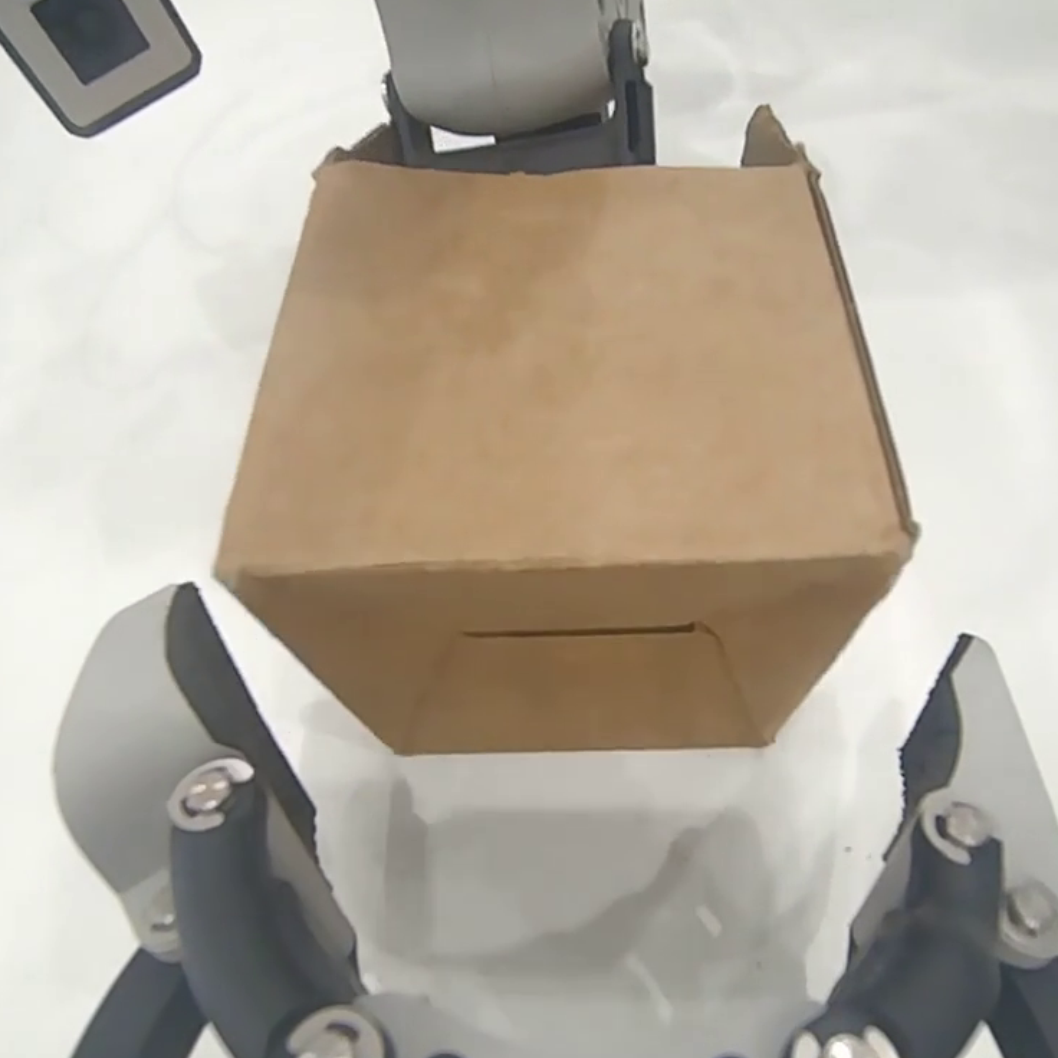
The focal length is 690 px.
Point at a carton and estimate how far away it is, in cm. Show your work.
Position in the image: (565, 410)
Edges: (242, 459), (885, 420)
Size in the image = √((885 - 242)² + (459 - 420)²) = 644 px
Physical size ≈ 8.4 cm
Distance = focal length × physical size / size in the image = 690 × 8.4 / 644 = 9.0 cm
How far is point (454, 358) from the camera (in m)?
0.10
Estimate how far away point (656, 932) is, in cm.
13.3
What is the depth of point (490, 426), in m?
0.09
